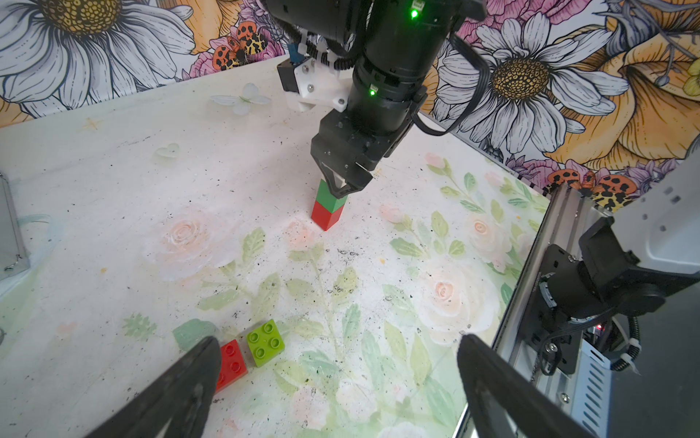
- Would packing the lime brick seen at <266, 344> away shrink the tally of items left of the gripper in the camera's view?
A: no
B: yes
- B
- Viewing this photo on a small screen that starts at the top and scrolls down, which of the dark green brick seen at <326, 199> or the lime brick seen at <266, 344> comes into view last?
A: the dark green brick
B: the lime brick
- B
